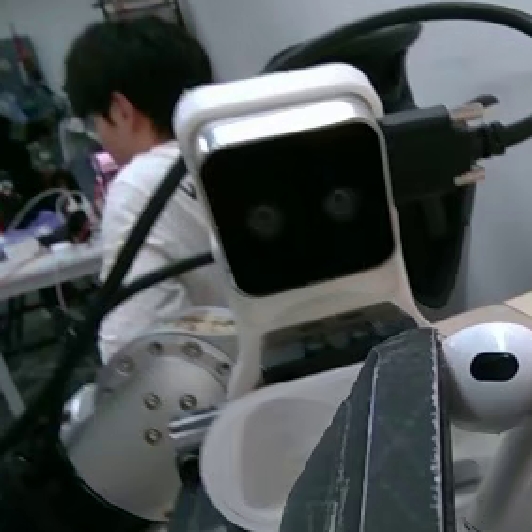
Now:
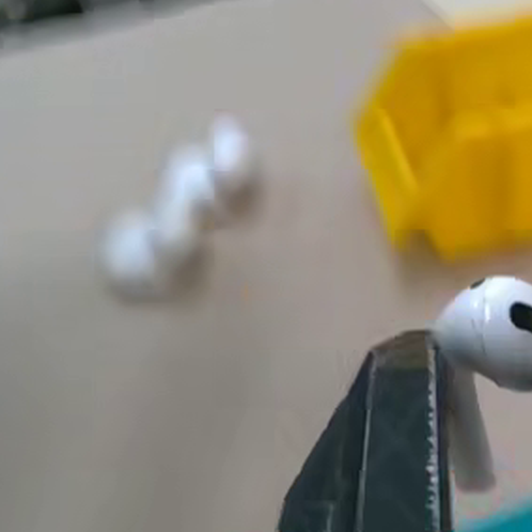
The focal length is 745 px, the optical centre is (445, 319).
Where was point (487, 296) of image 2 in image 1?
moved
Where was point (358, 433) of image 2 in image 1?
on the gripper
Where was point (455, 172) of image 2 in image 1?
out of view
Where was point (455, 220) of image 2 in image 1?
out of view
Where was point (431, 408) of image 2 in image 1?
on the gripper
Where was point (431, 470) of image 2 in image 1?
on the gripper
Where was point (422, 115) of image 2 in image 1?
out of view
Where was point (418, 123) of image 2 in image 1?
out of view
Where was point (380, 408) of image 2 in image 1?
on the gripper
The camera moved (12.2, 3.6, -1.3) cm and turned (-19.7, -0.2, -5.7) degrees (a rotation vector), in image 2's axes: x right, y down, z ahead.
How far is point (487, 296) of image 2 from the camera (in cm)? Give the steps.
Same point in image 1: it moved, so can't triangulate
Depth by eye ~ 9.7 cm
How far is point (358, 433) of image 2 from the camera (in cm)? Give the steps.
Same point in image 1: it moves with the camera, so can't triangulate
Depth by eye ~ 7.0 cm
